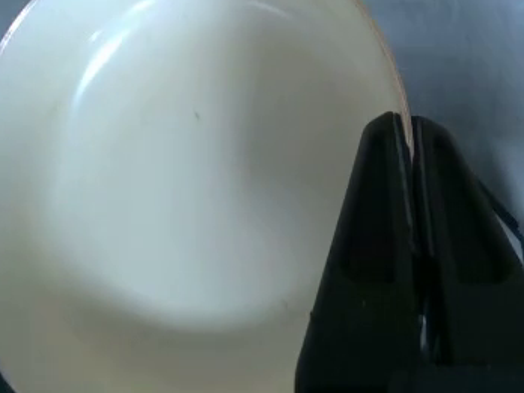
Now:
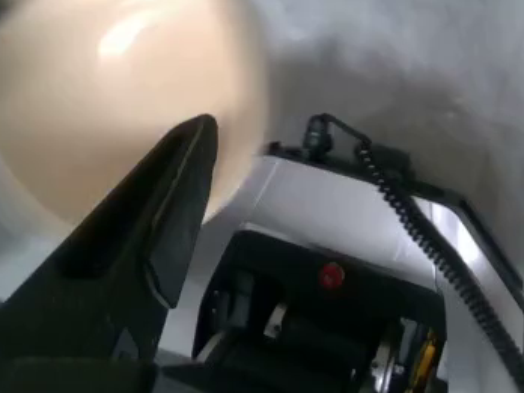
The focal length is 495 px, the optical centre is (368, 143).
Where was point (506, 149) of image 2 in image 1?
[502, 148]
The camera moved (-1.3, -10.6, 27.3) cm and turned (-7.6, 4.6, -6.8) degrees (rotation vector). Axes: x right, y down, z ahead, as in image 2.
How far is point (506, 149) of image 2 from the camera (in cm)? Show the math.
In image 1: (502, 148)
Lens distortion: small
With the camera's turn undone = (502, 148) rotated by (7.6, -4.6, 6.8) degrees = (463, 96)
Shift in y = 96 - 149 = -53 px
Pixels from centre = 96 - 143 = -47 px
Depth = (focal length · move down - pixels from centre · move ahead) / shift = (495 · (-10.6) - (-47) · 27.3) / (-53) = (-5247 - (-1283.1)) / (-53) = -3963.9 / (-53) = 74.8 cm
